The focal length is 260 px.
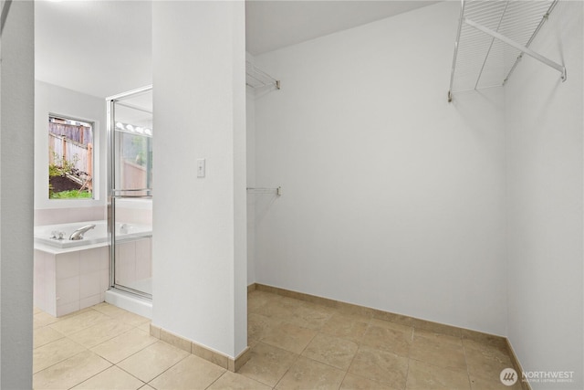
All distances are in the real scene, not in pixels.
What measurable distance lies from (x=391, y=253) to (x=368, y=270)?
0.25 m

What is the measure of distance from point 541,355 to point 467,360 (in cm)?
53

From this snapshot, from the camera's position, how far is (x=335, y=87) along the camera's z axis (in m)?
2.29

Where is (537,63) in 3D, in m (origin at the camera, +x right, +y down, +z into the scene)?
(1.15, -0.61, 1.20)

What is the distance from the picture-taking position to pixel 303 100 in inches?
96.4

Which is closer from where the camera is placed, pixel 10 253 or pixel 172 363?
pixel 10 253

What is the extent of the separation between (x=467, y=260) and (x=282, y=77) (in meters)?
2.25

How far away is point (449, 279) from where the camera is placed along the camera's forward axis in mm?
1874

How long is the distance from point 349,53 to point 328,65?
0.69 feet

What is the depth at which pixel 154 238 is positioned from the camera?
69.2 inches

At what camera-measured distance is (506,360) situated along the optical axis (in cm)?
158

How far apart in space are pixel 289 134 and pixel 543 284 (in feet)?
6.72

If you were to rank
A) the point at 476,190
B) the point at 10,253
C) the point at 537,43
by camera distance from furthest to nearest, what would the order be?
the point at 476,190 → the point at 537,43 → the point at 10,253

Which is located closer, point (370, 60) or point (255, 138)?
point (370, 60)

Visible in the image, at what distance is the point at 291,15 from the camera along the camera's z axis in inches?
83.0

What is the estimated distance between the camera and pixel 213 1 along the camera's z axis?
58.6 inches

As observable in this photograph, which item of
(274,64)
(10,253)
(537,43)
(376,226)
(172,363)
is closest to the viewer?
(10,253)

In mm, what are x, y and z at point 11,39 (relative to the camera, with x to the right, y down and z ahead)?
(-601, -332, 549)

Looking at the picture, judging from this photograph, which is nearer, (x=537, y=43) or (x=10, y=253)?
(x=10, y=253)

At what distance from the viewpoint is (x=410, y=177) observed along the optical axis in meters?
2.00

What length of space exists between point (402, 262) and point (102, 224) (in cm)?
374

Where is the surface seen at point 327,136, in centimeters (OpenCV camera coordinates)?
(32, -53, 233)

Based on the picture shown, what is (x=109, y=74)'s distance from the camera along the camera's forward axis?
9.94 ft
